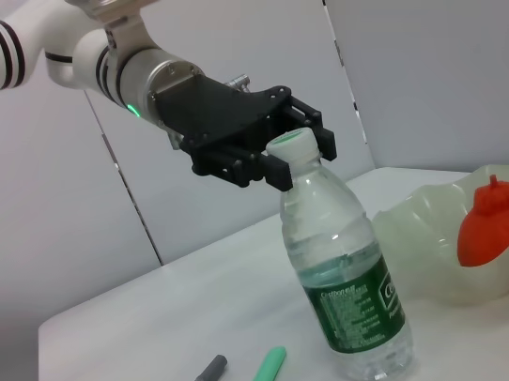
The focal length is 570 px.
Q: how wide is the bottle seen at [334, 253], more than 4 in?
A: no
